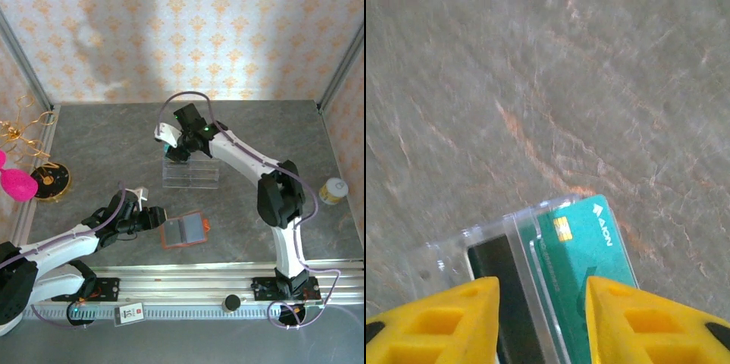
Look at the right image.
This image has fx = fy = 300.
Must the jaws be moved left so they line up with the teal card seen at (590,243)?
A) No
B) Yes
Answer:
A
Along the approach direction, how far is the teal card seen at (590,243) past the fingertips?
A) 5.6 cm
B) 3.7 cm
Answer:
B
